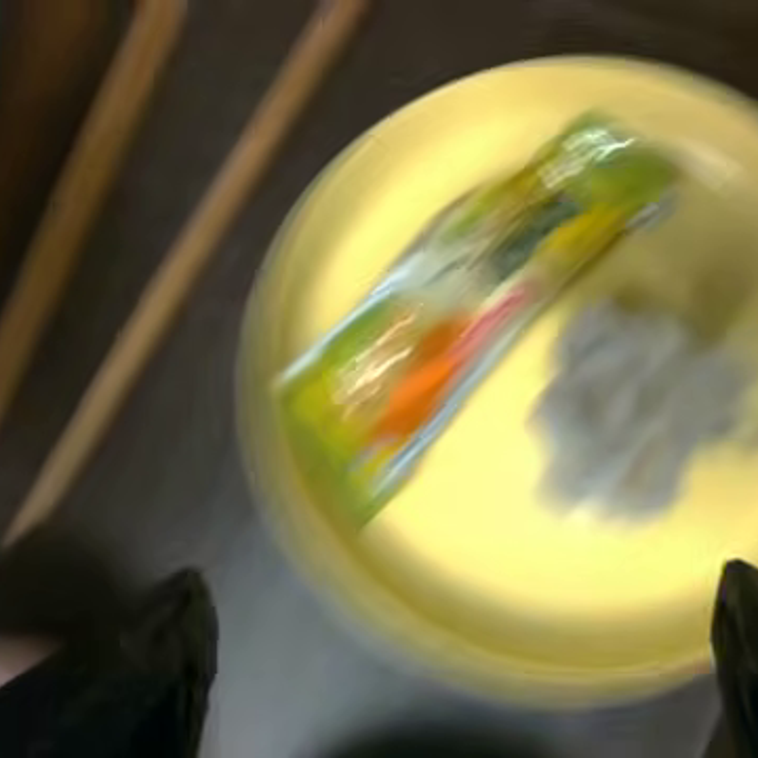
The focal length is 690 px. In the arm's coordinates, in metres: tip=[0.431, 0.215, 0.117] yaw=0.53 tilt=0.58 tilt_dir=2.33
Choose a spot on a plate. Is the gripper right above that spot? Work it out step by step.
Plate: pixel (548, 607)
Going straight down, the gripper lands at: (508, 540)
Gap right in the picture ≈ 0.012 m
Gap up in the picture ≈ -0.020 m
Picture right, in the arm's axes = (cos(yaw), sin(yaw)) = (cos(0.53), sin(0.53)) = (0.863, 0.506)
Picture up, in the arm's axes = (-sin(yaw), cos(yaw)) = (-0.506, 0.863)
Move = gap right · picture right + gap up · picture up = 0.012 · (0.863, 0.506) + (-0.020) · (-0.506, 0.863) = (0.020, -0.011) m
New position = tip + move = (0.431, 0.215) + (0.020, -0.011) = (0.451, 0.204) m
Distance to move = √(0.020² + (-0.011)²) = 0.023 m
Lined up (within 0.02 m)? 0.023 ≥ 0.02, so no
